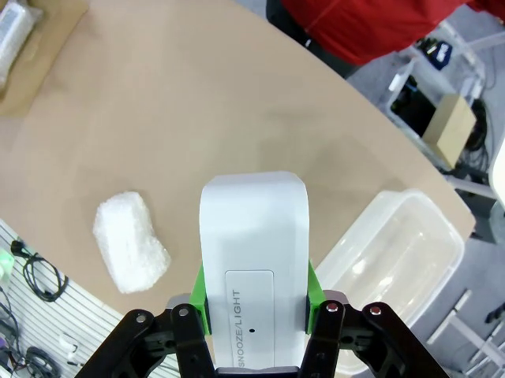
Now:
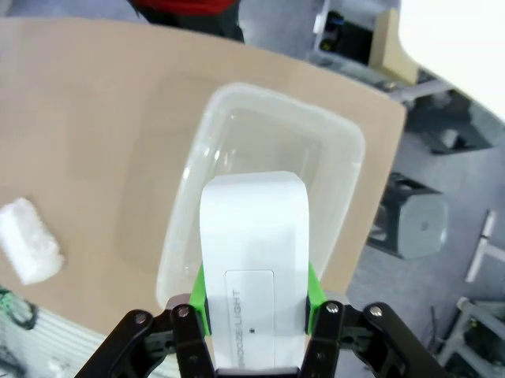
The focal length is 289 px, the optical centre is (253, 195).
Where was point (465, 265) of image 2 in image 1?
[431, 328]
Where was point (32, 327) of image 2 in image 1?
[53, 301]
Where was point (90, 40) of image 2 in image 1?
[276, 59]
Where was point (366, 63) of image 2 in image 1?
[421, 135]
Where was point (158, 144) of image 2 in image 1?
[313, 197]
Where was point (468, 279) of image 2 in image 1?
[429, 341]
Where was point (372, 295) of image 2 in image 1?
hidden
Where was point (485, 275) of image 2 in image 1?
[444, 341]
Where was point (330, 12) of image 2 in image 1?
[409, 75]
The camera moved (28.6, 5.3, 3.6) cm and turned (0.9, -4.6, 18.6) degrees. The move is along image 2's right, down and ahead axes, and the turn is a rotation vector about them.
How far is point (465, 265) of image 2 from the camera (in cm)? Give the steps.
Same point in image 1: (431, 328)
Lens distortion: too large to triangulate
Depth ~ 155.5 cm
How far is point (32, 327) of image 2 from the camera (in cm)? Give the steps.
Same point in image 1: (53, 301)
Lens distortion: too large to triangulate
Depth ~ 61.1 cm
